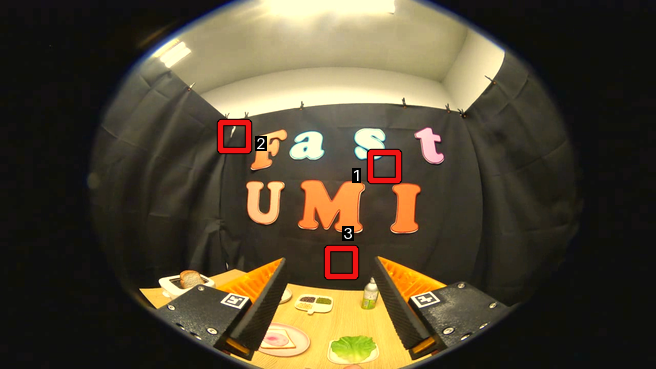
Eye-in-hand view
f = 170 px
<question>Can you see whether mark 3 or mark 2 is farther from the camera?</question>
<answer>mark 2</answer>
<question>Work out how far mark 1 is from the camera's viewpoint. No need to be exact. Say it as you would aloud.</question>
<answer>ninety-two centimetres</answer>
